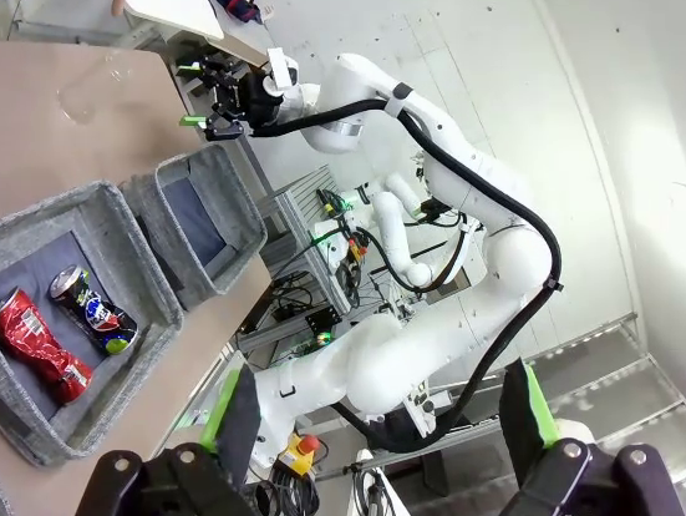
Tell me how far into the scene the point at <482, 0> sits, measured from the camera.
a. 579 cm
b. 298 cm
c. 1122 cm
b.
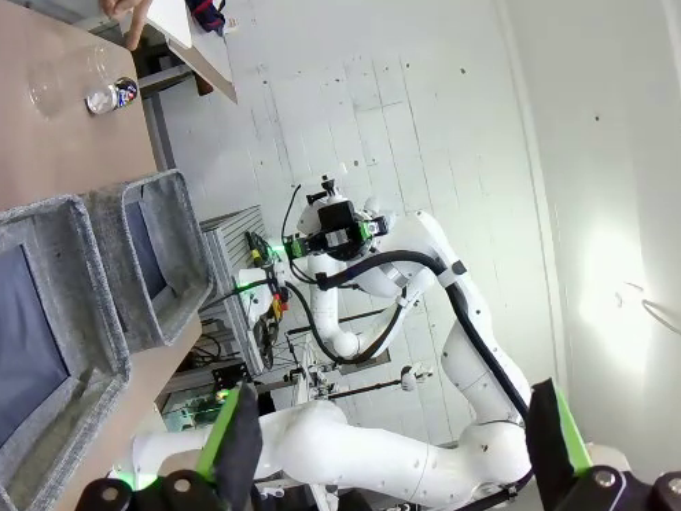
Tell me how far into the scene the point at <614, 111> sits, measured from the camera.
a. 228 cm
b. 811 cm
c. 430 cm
a.
